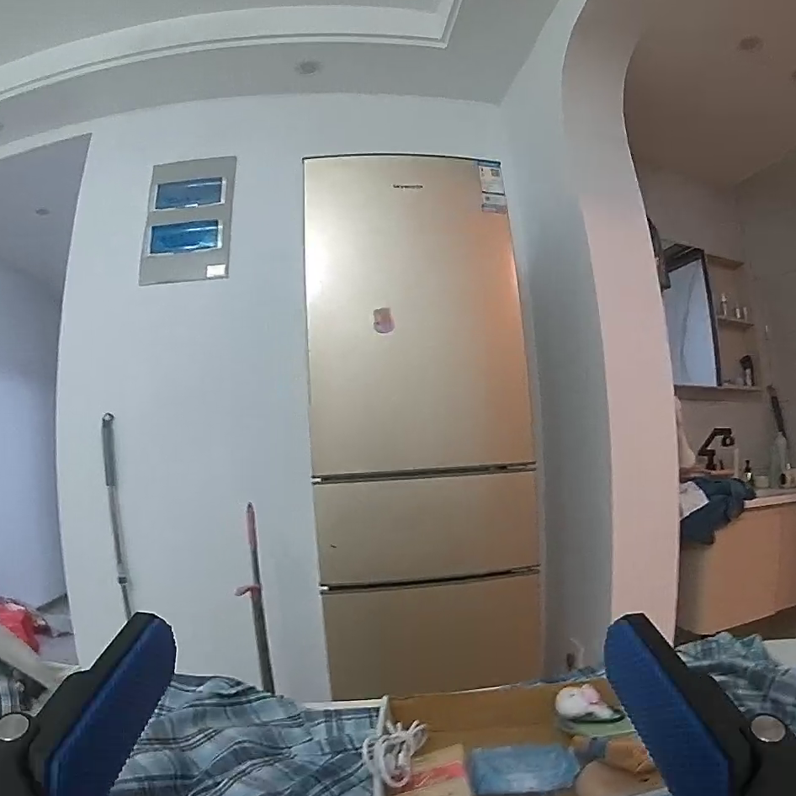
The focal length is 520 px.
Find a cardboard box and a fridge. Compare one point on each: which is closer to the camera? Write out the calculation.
Cardboard box: pixel (486, 716), depth ≈ 42.4 cm
Fridge: pixel (416, 355), depth ≈ 116.0 cm
Comparison: 42.4 < 116.0
Closer: cardboard box
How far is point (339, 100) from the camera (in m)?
1.661
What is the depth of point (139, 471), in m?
1.563
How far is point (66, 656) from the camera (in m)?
2.310
